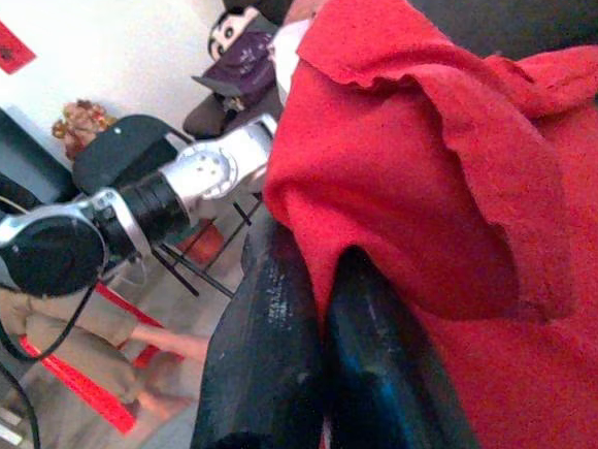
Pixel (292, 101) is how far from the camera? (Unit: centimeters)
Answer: about 8 cm
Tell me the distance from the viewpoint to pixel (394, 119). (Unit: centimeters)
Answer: about 7 cm
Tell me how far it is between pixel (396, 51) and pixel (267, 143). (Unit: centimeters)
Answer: about 26 cm
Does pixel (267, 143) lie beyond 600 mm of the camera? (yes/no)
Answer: no
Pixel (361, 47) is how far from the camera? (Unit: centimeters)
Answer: about 7 cm
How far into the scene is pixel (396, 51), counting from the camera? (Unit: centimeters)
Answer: about 7 cm
